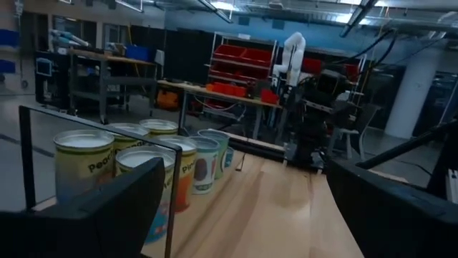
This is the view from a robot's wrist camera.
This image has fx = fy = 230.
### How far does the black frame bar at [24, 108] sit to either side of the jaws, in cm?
Left 25.7 cm.

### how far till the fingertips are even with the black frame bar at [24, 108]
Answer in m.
Around 0.169 m.

